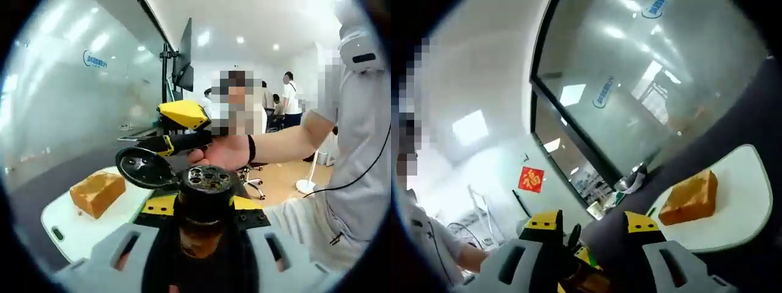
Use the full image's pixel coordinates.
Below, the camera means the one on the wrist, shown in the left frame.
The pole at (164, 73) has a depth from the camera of 86.3 cm.
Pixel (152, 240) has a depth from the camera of 4.8 cm.
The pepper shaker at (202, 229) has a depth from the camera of 7.7 cm.
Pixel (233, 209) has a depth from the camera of 8.3 cm.
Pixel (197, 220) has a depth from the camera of 7.6 cm.
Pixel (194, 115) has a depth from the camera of 14.6 cm.
